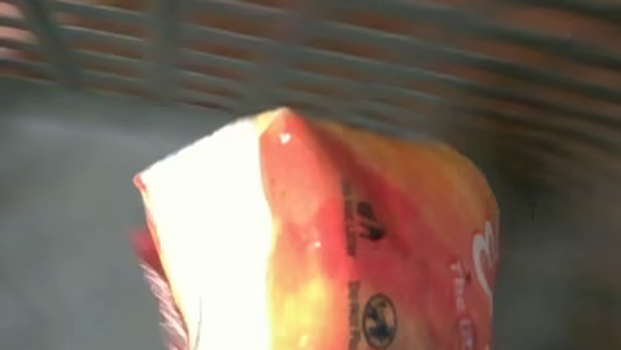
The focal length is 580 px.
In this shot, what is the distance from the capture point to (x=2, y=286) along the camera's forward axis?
25.8 centimetres

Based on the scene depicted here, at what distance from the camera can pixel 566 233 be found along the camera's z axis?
0.301m

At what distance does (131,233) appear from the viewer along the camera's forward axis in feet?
0.885

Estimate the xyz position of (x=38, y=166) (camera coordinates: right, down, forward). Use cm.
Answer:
(-11.9, -0.4, 26.2)

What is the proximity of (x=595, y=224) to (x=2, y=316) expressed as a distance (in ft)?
0.910

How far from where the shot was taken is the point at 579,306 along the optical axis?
29.3 cm

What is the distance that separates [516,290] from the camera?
1.038ft

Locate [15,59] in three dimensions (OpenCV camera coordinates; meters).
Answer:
(-0.110, -0.043, 0.221)

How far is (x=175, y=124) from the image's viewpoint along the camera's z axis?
269 mm

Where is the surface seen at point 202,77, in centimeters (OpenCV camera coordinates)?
(-4.0, -3.7, 21.8)

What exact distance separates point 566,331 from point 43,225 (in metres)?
0.259

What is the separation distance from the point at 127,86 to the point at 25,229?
0.263ft

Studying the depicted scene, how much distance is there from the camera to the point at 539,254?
0.312 meters

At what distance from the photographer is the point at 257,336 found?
0.209 feet

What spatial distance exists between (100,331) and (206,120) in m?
0.104

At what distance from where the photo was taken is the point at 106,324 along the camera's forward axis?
0.266 metres
